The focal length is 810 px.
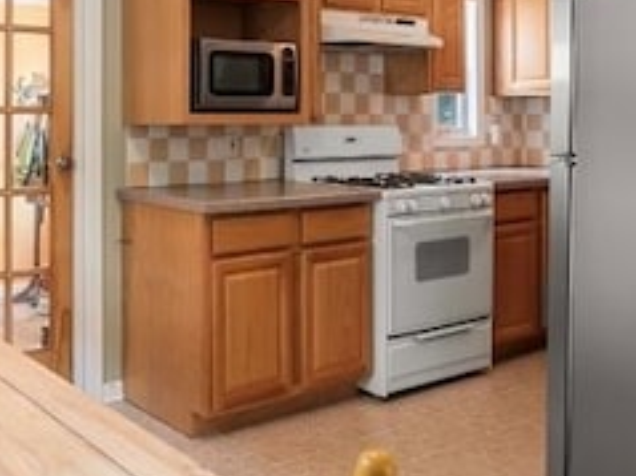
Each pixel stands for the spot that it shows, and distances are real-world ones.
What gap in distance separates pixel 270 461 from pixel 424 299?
1.18 m

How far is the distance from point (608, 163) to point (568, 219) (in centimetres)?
21

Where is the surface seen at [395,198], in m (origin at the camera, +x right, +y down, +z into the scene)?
(0.32, -0.19, 3.74)

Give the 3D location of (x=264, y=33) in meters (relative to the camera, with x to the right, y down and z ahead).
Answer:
(-0.27, -1.00, 3.88)

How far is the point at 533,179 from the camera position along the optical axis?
4.65m

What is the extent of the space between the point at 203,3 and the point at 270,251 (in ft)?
4.15

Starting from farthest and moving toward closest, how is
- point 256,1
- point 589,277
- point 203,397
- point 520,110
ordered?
point 520,110, point 256,1, point 203,397, point 589,277

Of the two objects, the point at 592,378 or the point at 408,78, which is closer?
the point at 592,378

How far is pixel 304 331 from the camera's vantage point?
3495 millimetres

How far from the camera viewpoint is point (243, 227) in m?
3.22

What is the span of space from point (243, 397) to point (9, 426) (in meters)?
2.06

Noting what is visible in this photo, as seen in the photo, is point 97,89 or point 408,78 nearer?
point 97,89

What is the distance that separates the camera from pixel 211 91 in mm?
3428

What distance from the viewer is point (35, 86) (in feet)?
10.5

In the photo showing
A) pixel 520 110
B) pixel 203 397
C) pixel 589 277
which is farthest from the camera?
pixel 520 110

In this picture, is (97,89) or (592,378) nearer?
(592,378)

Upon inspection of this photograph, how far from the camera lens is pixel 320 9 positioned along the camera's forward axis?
3907 mm

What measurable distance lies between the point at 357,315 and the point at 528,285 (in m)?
1.30

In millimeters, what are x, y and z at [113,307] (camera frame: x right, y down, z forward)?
(-913, 308, 3513)

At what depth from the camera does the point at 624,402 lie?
265 cm

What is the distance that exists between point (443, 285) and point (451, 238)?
8.9 inches

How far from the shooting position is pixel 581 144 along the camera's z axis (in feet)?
8.70

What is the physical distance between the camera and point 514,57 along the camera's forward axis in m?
5.21
